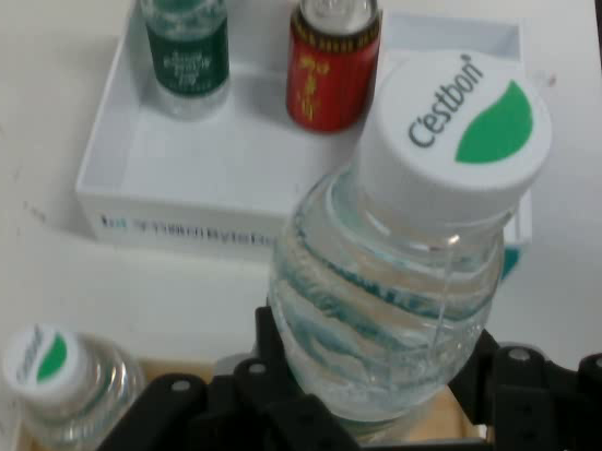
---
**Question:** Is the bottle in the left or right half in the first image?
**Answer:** Left

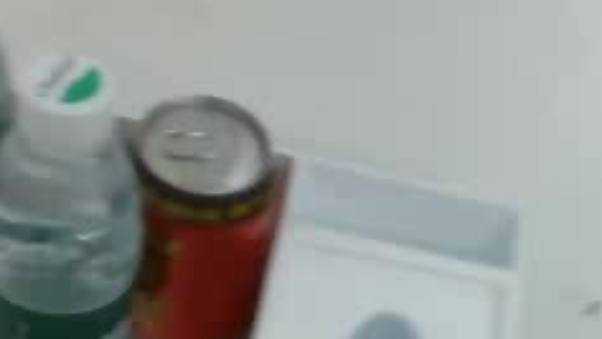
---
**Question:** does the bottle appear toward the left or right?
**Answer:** Left

